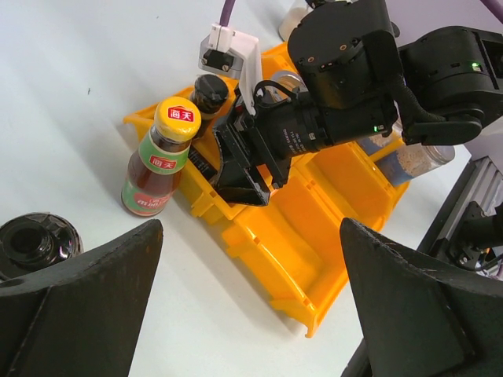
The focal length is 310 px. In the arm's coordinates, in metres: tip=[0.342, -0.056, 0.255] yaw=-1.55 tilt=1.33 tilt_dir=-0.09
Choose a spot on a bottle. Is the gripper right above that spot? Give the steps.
Bottle: at (158, 161)
Where the gripper would land: (164, 287)
Offset right in the picture ≈ -0.037 m
Offset up in the picture ≈ 0.085 m
Picture right, in the arm's axes = (cos(yaw), sin(yaw)) = (cos(-1.55), sin(-1.55)) = (0.021, -1.000)
Picture up, in the arm's axes = (-sin(yaw), cos(yaw)) = (1.000, 0.021)
Move = offset right * picture right + offset up * picture up = -0.037 * (0.021, -1.000) + 0.085 * (1.000, 0.021) = (0.084, 0.039) m
New position = tip + move = (0.342, -0.056) + (0.084, 0.039) = (0.426, -0.017) m
Length of the move = sqrt(0.084^2 + 0.039^2) = 0.093 m
Lined up (within 0.02 m)? 0.093 >= 0.02, so no
